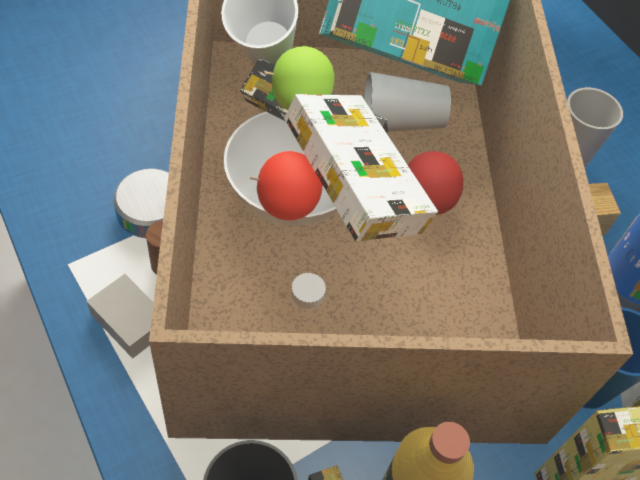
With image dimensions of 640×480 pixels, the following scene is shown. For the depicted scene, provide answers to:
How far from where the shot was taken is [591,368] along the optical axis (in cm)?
68.3

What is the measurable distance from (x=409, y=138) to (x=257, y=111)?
0.209 meters

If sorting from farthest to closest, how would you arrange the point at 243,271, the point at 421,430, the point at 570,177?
1. the point at 243,271
2. the point at 570,177
3. the point at 421,430

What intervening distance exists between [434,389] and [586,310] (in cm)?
16.0

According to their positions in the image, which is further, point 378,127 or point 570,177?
point 378,127

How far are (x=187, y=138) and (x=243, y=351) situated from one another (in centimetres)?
24.4

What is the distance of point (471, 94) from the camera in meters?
1.122

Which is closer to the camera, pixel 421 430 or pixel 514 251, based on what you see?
pixel 421 430

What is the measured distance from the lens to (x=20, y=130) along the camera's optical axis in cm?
101.7

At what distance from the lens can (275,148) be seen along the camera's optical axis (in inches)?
39.74

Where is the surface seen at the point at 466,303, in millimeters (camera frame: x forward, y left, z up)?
(927, -172, -75)

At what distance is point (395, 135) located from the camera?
1.065 metres

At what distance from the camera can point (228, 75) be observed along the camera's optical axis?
3.607 feet

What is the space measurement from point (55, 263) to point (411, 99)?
482 mm

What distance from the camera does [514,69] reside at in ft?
3.153

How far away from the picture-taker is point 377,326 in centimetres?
89.9

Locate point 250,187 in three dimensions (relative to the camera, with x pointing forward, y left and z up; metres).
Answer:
(0.980, 0.086, 0.065)
